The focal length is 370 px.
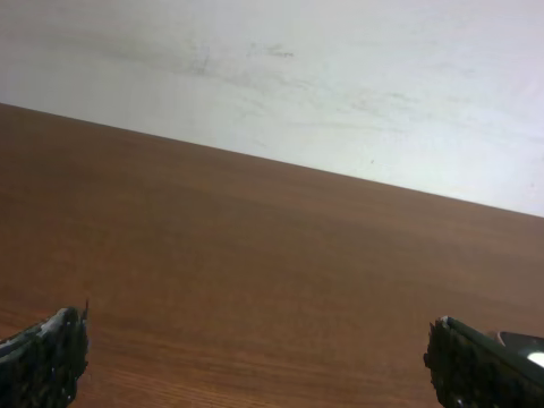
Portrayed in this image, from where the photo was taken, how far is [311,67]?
55.0 cm

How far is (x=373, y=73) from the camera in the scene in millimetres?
546

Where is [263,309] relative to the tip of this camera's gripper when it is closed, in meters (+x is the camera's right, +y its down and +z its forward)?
(-0.005, 0.062, 0.237)

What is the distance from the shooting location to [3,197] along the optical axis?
39.9 cm

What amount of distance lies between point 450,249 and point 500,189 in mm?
211

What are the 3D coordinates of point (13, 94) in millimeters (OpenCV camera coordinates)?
(-438, -185, 608)

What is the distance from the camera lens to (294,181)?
1.876ft

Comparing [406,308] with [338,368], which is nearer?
[338,368]

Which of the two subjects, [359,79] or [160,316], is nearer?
[160,316]

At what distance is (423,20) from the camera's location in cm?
50.7

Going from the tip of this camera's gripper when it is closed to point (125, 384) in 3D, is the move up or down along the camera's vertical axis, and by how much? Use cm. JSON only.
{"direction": "down", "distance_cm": 9.0}

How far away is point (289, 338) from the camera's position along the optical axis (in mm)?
311

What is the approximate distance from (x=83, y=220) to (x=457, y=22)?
54.1 cm

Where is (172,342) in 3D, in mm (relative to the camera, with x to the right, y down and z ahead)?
(-77, 108, 284)

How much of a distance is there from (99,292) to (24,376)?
26.5 cm

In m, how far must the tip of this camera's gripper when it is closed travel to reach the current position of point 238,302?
0.247

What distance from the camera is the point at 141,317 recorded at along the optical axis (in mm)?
298

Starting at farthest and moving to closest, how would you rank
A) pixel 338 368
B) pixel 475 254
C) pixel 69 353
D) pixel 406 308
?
pixel 475 254
pixel 406 308
pixel 338 368
pixel 69 353

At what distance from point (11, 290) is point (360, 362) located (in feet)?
0.961

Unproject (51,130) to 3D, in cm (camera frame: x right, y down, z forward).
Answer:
(-34.4, -11.4, 56.3)

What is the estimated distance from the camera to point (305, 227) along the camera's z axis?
46.5 cm

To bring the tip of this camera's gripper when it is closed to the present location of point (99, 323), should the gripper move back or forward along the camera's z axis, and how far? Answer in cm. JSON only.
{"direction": "forward", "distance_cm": 19.0}

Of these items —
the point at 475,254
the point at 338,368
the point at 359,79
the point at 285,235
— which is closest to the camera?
the point at 338,368

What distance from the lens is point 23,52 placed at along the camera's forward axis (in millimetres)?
574

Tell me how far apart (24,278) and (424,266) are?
41.6 cm

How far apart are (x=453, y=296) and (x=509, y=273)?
0.380 feet

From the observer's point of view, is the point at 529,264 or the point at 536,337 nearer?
the point at 536,337
